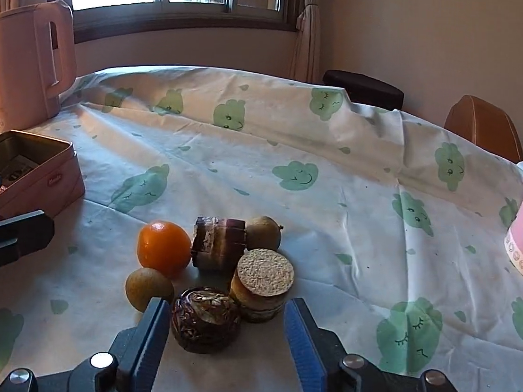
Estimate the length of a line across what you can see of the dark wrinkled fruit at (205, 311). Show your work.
Physical size ≈ 3.4 cm
Edges: (205, 287), (205, 353)
Size in the image = 353 - 287 = 66 px
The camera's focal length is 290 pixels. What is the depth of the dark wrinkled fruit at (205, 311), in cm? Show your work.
Depth = focal length · physical size / size in the image = 290 · 3.4 / 66 = 14.9 cm
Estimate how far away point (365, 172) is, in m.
0.295
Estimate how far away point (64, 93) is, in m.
0.433
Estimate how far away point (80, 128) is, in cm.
35.9
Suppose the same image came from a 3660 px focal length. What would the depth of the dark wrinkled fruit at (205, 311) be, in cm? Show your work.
Depth = focal length · physical size / size in the image = 3660 · 3.4 / 66 = 188.5 cm
